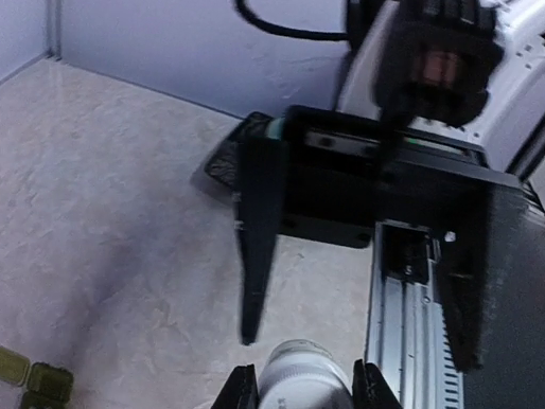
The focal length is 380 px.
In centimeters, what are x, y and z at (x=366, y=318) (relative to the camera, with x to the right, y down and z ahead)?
(10.8, 13.4, 41.6)

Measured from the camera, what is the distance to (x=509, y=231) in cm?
12.9

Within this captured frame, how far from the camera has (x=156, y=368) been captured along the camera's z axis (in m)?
0.321

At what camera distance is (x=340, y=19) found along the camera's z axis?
560 millimetres

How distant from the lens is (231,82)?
685 mm

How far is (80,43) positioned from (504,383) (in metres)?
0.975

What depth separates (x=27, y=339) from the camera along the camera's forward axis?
0.974ft

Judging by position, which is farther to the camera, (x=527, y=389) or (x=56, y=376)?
(x=527, y=389)

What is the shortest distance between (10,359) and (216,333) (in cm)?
20.7

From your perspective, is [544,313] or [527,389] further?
[544,313]

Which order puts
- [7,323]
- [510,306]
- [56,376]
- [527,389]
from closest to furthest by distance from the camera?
[56,376] → [7,323] → [527,389] → [510,306]

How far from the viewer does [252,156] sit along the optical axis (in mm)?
149

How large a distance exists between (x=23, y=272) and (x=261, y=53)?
20.32 inches

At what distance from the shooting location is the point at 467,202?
15.0 cm

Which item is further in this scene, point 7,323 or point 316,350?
point 7,323

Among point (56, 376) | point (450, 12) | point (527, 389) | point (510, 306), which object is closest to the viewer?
point (450, 12)

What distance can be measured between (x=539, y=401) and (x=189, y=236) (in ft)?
1.670

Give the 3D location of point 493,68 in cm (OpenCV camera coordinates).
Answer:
(6.5, -4.1, 9.3)

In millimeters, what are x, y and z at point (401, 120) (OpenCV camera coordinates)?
(55, -36, 152)

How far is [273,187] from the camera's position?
0.151 m

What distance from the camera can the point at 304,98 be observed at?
2.210 feet

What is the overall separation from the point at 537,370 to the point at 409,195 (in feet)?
1.493

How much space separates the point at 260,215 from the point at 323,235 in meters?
0.051
